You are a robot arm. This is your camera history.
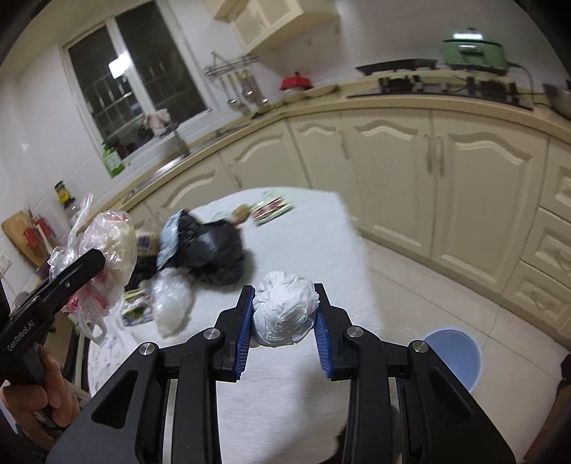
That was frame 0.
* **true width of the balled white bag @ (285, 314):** 2.9 centimeters
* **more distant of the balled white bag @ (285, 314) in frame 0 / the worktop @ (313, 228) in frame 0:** The worktop
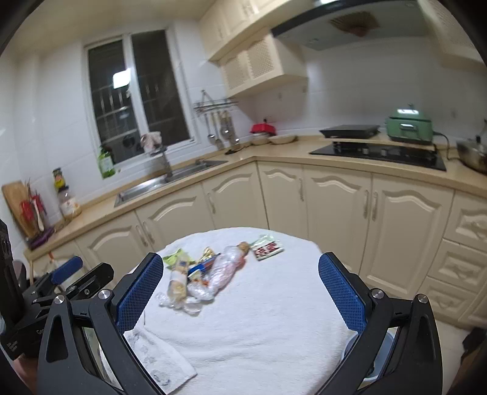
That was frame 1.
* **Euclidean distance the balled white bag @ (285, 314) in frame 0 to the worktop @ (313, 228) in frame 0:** 22.6 centimeters
